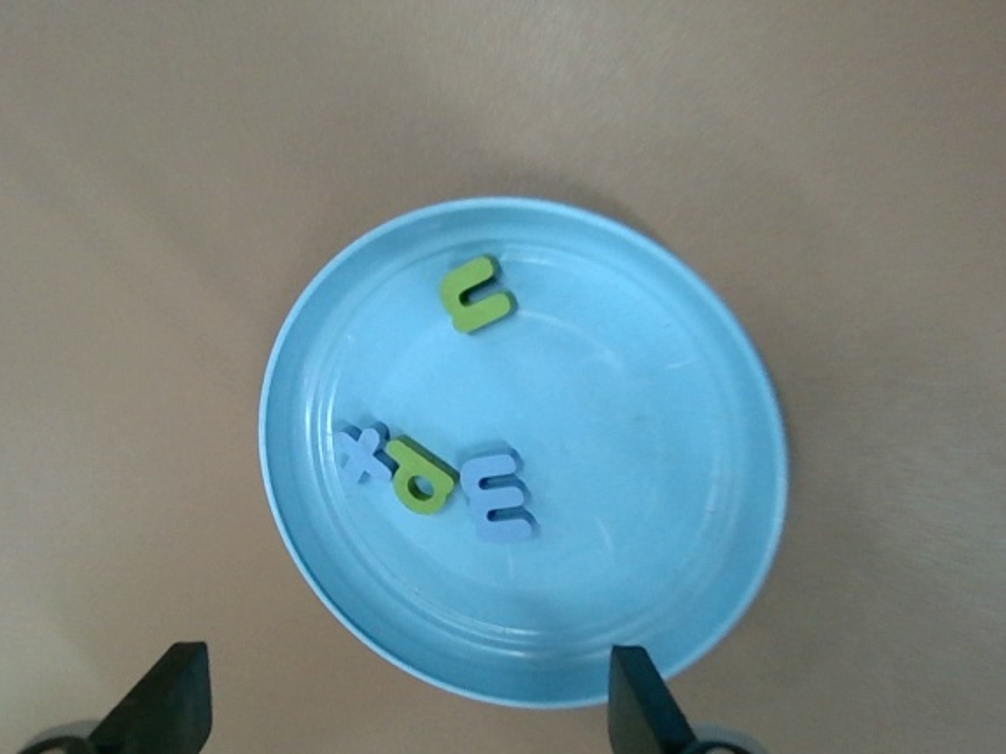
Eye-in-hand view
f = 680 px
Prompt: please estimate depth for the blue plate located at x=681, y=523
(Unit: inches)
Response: Approximately 9.9 inches.

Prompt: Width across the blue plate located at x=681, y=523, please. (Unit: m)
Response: 0.197 meters wide.

